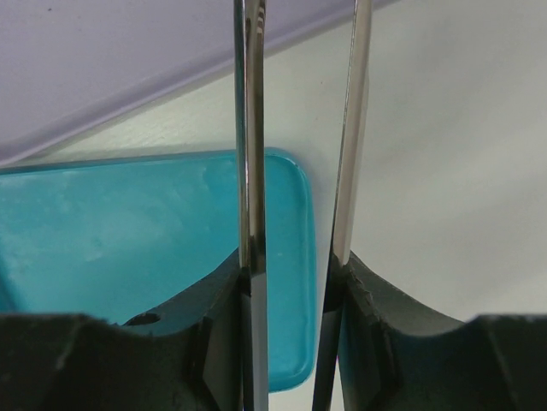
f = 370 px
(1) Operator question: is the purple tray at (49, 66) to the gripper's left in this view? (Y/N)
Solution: Y
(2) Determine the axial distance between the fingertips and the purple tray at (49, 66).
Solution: It's 0.074 m.
